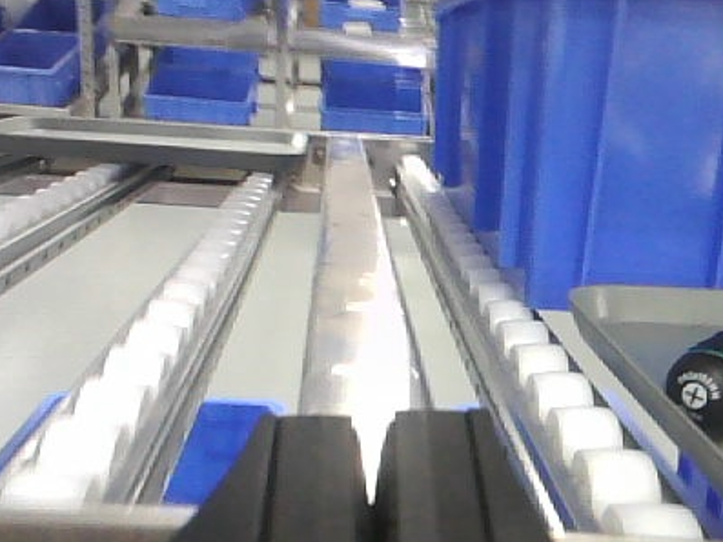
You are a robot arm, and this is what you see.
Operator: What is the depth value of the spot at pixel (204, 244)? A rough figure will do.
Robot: 56 cm
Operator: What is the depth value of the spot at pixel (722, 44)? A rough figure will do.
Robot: 41 cm
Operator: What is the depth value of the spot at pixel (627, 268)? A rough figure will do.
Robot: 44 cm
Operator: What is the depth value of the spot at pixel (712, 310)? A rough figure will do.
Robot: 43 cm
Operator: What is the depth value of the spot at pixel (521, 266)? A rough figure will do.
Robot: 47 cm
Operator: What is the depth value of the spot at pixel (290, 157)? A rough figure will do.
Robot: 90 cm
